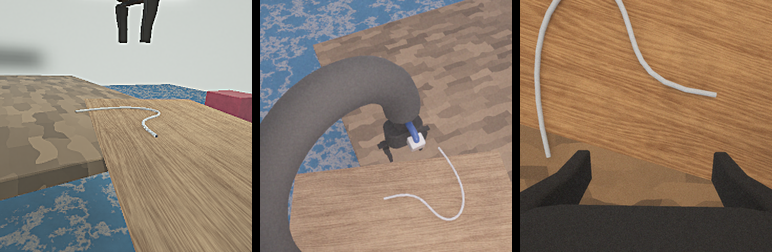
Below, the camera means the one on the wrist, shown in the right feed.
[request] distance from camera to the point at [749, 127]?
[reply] approximately 318 mm
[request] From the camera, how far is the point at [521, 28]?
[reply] approximately 297 mm
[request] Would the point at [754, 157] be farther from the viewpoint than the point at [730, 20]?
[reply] yes
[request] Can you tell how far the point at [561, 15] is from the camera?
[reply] approximately 291 mm
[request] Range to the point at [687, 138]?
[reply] approximately 326 mm
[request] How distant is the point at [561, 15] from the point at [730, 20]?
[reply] approximately 211 mm
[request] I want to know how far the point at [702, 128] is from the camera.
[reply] approximately 321 mm
